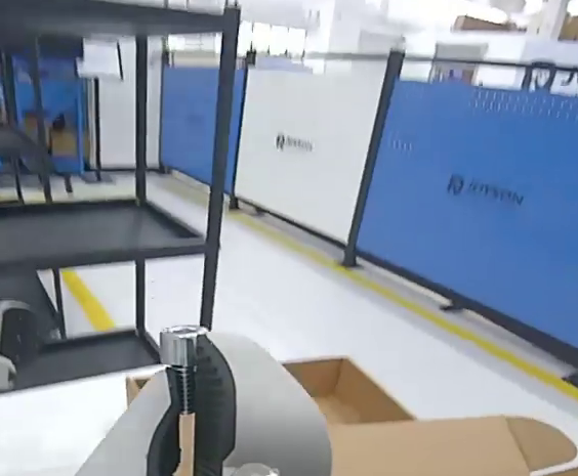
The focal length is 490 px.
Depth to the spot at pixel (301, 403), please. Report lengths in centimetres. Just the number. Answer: 10.2
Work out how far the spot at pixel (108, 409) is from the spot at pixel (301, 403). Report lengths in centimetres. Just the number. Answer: 65.5
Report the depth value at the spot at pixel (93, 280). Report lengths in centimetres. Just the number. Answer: 252.2
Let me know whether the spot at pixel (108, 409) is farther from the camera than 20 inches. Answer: Yes
